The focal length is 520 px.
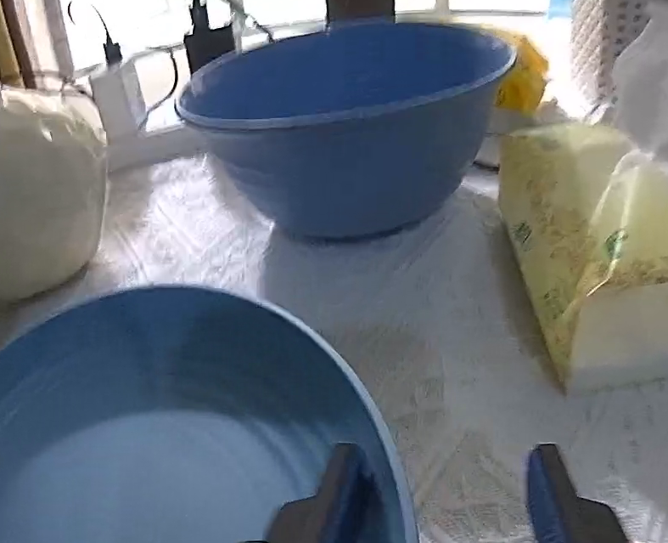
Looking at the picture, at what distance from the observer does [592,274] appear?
150 mm

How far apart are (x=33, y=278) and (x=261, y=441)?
17.0 centimetres

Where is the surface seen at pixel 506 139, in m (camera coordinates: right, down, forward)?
(0.076, -0.061, 0.225)

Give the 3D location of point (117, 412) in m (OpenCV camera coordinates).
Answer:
(-0.082, 0.049, 0.177)

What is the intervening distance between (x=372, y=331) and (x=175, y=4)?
1.98 m

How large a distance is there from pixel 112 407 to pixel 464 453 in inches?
5.01

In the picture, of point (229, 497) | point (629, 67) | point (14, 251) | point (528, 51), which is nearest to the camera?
point (229, 497)

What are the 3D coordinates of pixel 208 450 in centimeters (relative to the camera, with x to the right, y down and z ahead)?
(-4.3, 5.7, 16.1)

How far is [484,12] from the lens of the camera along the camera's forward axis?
1758 millimetres

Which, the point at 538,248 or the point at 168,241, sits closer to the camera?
the point at 538,248

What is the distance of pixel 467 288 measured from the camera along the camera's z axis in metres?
0.22

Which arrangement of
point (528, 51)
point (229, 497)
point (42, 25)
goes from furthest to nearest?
1. point (42, 25)
2. point (528, 51)
3. point (229, 497)

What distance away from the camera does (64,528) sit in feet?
0.48

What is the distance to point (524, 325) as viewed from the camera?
0.646 ft

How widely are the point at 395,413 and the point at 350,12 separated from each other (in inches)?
16.91

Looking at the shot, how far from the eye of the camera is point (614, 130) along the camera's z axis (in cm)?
19.0

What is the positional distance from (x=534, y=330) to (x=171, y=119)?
321mm

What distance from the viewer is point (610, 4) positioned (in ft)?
0.92

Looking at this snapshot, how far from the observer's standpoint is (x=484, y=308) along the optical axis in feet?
0.69

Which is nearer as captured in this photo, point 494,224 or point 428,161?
point 428,161

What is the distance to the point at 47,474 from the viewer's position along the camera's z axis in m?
0.16

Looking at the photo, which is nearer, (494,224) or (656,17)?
(656,17)

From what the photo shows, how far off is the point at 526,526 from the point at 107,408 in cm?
15.0
